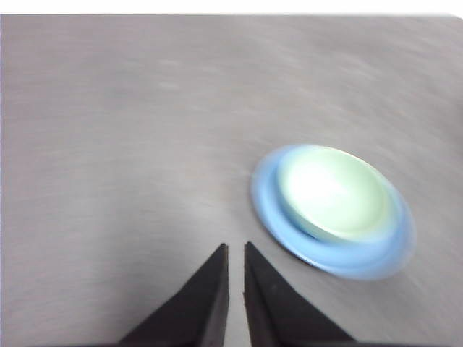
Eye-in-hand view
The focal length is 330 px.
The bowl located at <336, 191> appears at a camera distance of 449 millimetres.
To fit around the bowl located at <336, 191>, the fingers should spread 147 millimetres.
